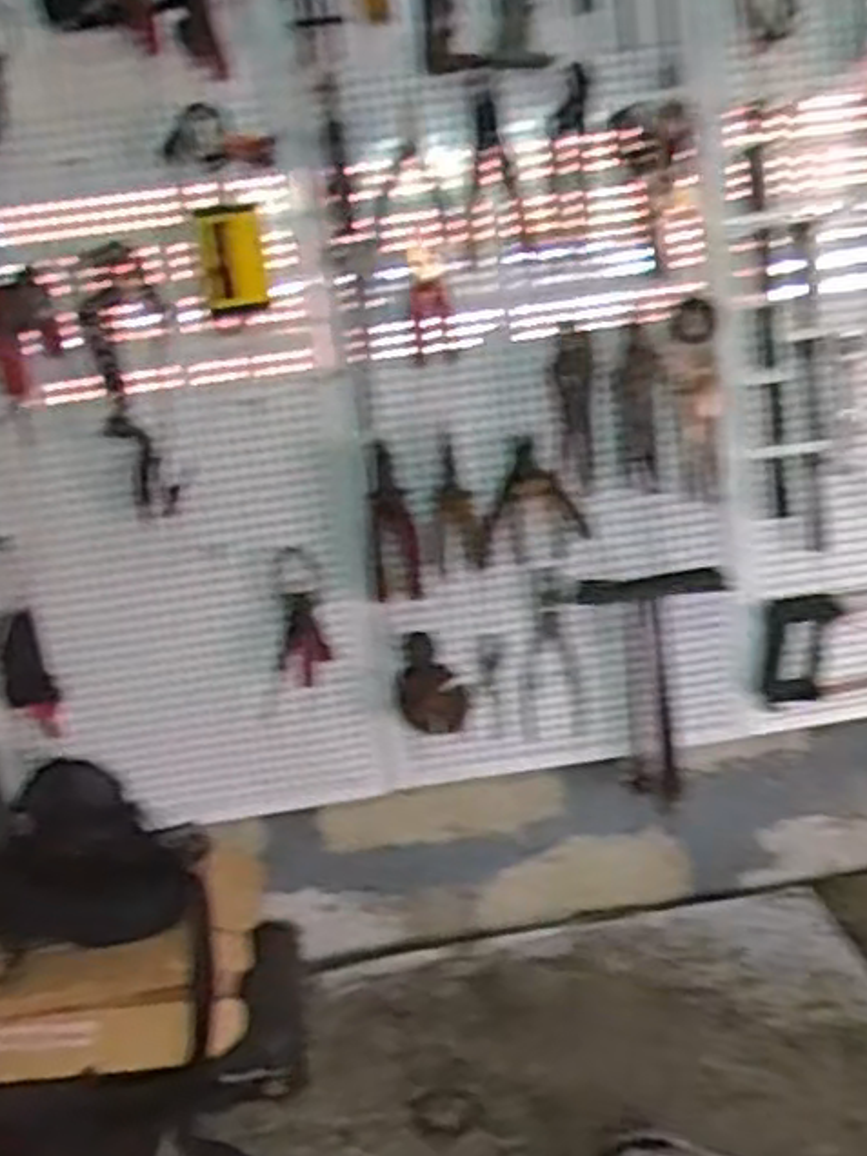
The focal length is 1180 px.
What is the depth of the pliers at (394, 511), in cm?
150.7
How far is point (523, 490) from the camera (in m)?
1.50
